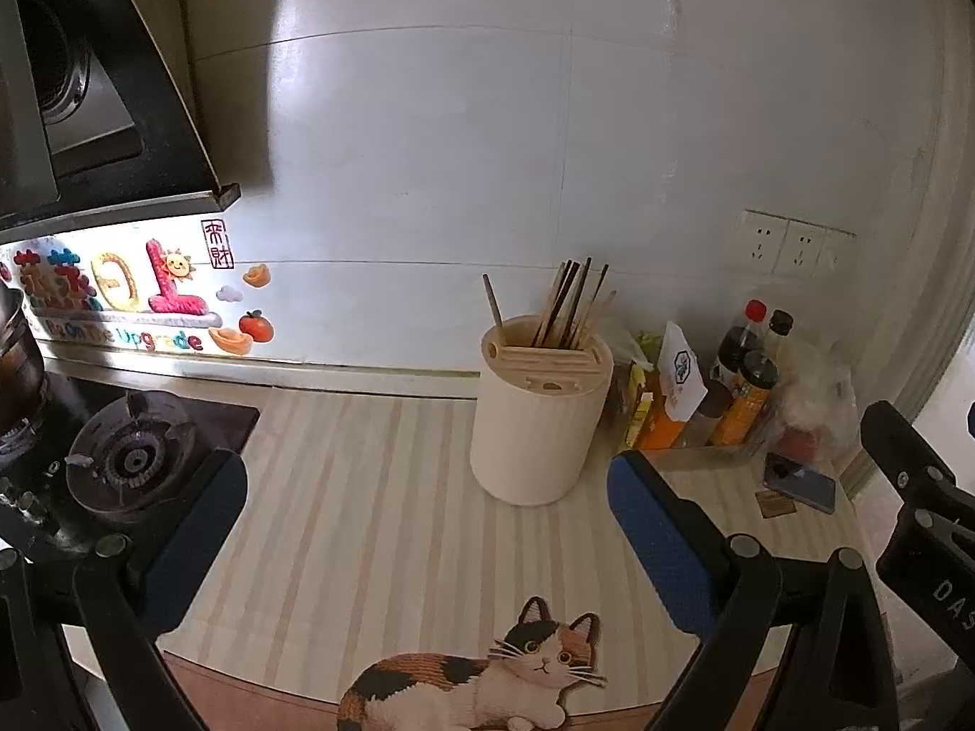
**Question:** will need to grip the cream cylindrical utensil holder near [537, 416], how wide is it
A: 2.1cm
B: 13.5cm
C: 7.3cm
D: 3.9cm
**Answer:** B

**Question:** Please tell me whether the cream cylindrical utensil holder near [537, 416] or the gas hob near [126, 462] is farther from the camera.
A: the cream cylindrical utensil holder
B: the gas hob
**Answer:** B

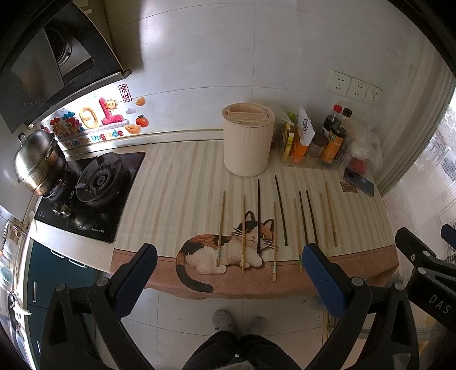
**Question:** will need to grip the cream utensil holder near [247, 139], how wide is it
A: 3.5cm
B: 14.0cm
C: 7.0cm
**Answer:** B

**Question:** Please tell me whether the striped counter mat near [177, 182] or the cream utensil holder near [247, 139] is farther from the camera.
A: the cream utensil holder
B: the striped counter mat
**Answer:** B

